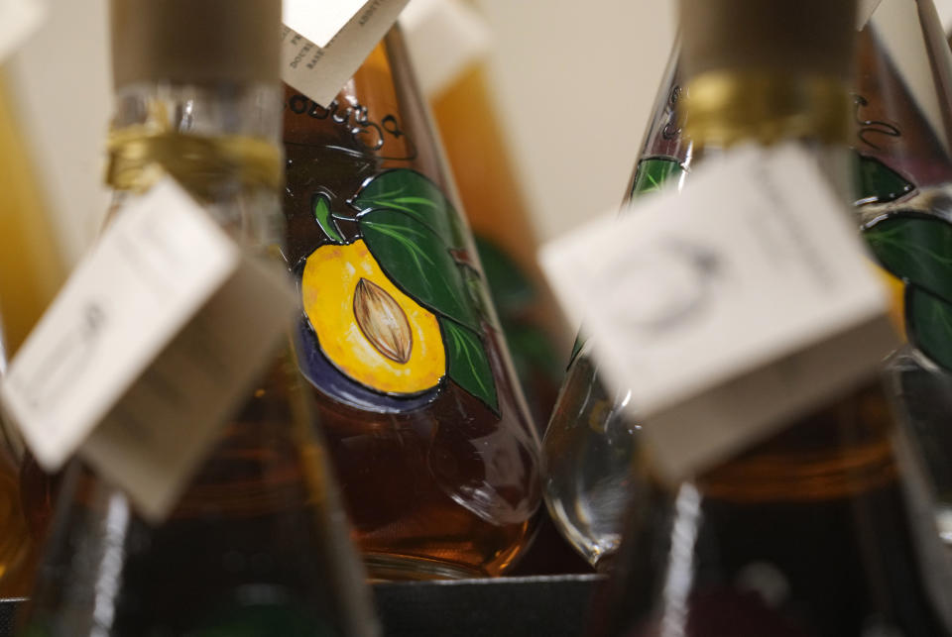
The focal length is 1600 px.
What's the white paper hang tag at (x=726, y=302)'s width, in meters? A rough figure will do.
Approx. 0.04 m
What's the span of the gold twine around bottle neck at (x=191, y=160) along its longest direction, in meters? A rough figure will do.
Approx. 0.03 m
